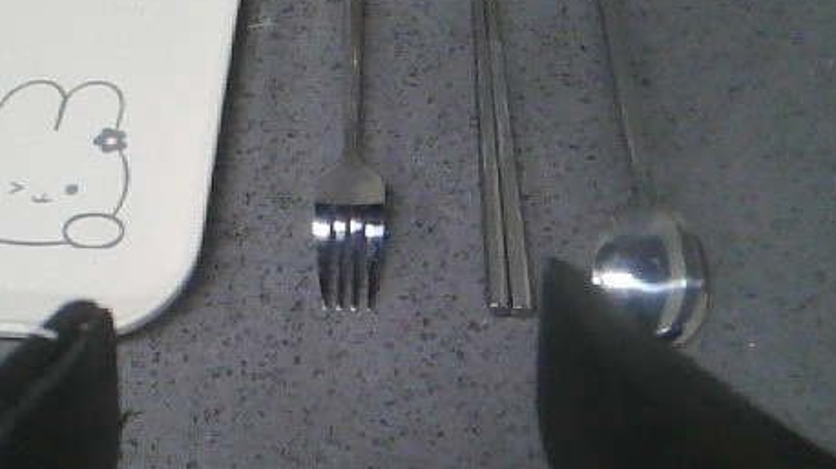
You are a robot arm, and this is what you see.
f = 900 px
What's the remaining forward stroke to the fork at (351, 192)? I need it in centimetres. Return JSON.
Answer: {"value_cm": 18.7}
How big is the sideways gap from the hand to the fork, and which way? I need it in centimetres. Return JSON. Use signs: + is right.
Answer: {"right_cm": 0.8}
